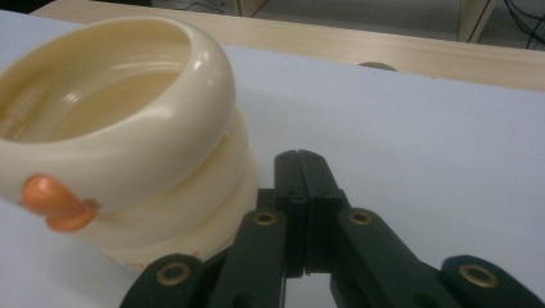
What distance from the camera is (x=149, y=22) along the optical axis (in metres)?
0.122

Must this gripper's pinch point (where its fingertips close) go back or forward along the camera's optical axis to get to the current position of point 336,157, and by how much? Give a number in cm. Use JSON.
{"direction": "forward", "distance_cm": 8.3}

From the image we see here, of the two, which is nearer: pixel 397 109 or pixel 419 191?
pixel 419 191

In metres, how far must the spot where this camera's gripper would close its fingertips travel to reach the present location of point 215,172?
0.036

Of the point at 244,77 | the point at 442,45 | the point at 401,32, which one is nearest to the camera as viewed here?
the point at 244,77

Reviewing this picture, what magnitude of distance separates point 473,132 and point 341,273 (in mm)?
181

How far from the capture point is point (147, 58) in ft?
0.471

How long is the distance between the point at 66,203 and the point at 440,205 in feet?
0.599

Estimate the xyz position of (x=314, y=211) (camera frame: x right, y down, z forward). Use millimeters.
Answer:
(12, 16, 78)

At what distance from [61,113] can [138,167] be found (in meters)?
0.070

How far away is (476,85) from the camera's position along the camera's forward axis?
225 mm

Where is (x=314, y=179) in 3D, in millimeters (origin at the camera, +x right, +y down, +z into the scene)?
(13, 8, 88)

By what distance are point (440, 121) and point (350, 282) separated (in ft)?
0.600

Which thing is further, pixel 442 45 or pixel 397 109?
pixel 442 45

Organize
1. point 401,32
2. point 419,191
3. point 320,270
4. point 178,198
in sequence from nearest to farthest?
1. point 320,270
2. point 178,198
3. point 419,191
4. point 401,32

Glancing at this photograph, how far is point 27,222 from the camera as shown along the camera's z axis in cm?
18.6

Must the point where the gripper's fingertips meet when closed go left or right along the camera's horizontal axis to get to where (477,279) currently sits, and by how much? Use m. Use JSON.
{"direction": "right", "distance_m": 0.032}

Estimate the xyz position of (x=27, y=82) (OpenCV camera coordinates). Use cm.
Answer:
(-9.0, -2.6, 10.3)

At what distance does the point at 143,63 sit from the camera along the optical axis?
146 millimetres

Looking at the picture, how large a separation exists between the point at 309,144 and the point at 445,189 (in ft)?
0.299

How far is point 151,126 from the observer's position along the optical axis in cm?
7.4

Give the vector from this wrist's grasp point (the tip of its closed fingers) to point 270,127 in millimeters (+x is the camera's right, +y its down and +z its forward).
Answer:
(-10, -27, 106)

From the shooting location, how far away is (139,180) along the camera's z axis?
79mm

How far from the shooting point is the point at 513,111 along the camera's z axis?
0.205 metres

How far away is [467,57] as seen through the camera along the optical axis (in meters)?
0.285

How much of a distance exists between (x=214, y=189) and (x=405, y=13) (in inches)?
74.47

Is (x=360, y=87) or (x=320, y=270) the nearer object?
(x=320, y=270)
